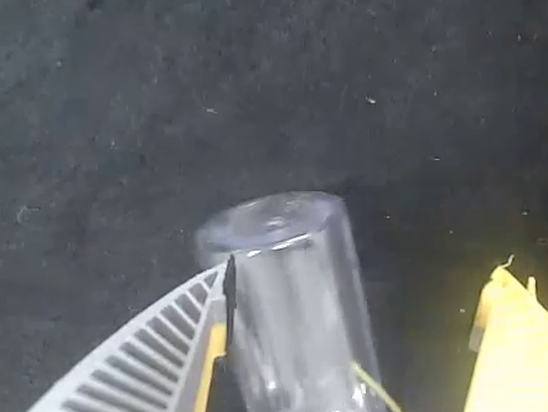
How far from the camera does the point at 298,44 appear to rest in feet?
0.52

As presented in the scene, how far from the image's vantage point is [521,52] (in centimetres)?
15.9

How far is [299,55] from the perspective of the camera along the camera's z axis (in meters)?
0.16

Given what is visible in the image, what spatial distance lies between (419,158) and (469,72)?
28 mm

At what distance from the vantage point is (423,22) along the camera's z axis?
0.16 meters

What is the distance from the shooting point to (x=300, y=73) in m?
0.16

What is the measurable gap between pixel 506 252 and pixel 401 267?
0.03m

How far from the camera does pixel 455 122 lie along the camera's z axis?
0.17 m

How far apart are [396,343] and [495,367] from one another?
95 mm

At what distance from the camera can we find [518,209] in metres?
0.17

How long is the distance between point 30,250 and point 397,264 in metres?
0.12

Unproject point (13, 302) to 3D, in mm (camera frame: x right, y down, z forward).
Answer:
(-85, 31, 187)

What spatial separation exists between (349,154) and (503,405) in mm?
95

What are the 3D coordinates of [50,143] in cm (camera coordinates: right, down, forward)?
(-6.7, -1.9, 17.0)

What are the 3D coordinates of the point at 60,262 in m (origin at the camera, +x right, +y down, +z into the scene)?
(-0.068, 0.018, 0.182)

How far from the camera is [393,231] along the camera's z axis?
0.583 feet

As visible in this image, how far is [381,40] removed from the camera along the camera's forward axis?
0.519ft

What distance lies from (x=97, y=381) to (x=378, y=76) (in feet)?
0.37
